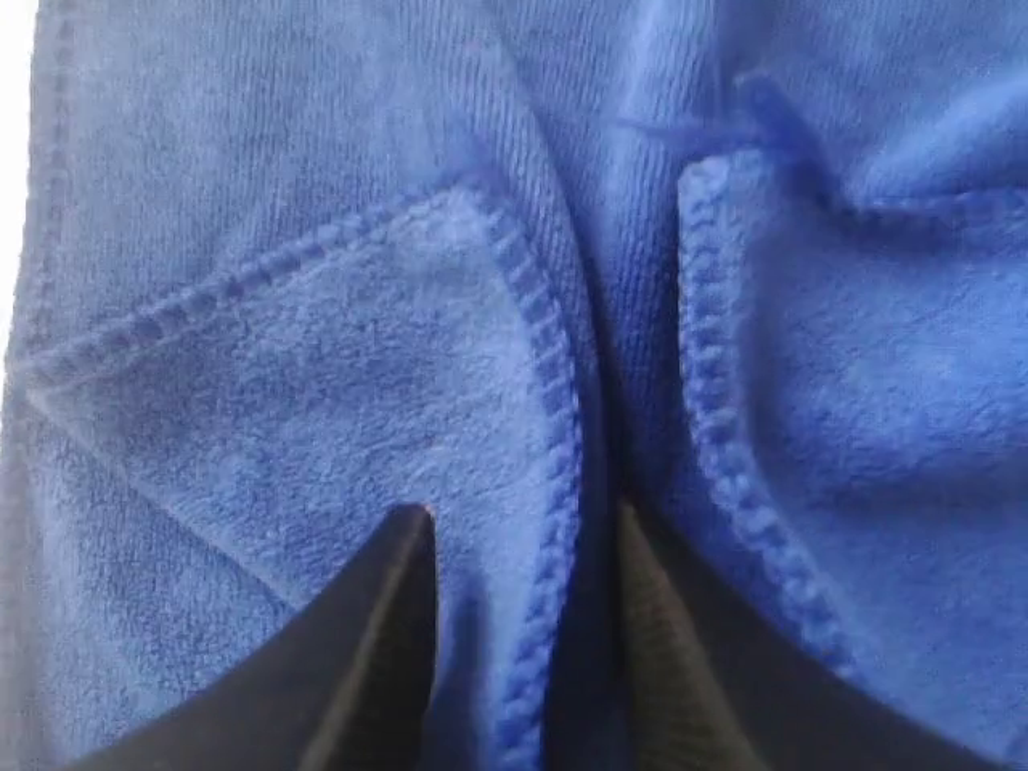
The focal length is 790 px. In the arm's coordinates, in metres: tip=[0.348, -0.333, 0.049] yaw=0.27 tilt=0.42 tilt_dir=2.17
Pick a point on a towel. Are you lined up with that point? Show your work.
Towel: at (323, 370)
Where the gripper would land: (522, 560)
Error right in the picture ≈ -0.029 m
Error up in the picture ≈ 0.029 m
Picture right, in the arm's axes = (cos(yaw), sin(yaw)) = (cos(0.27), sin(0.27)) = (0.964, 0.267)
Picture up, in the arm's axes = (-sin(yaw), cos(yaw)) = (-0.267, 0.964)
Move = error right * picture right + error up * picture up = -0.029 * (0.964, 0.267) + 0.029 * (-0.267, 0.964) = (-0.036, 0.020) m
New position = tip + move = (0.348, -0.333) + (-0.036, 0.020) = (0.312, -0.313) m
Length of the move = sqrt((-0.036)^2 + 0.020^2) = 0.041 m
Lined up (within 0.02 m)? 0.041 >= 0.02, so no
